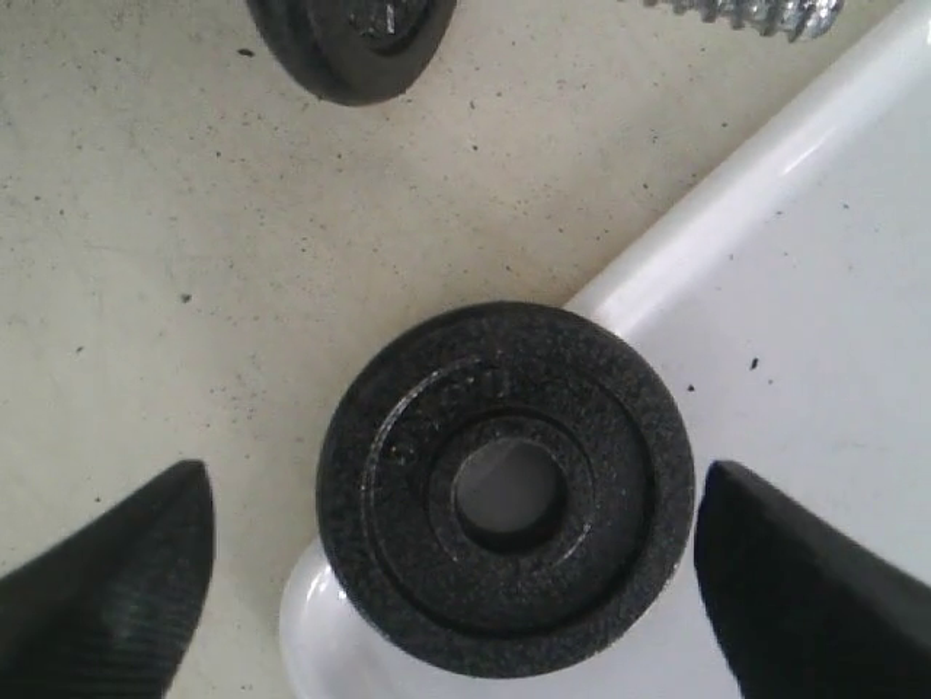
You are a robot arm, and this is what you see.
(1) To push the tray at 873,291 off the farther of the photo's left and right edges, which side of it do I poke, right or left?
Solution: right
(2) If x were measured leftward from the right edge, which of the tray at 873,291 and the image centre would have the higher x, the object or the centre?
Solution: the centre
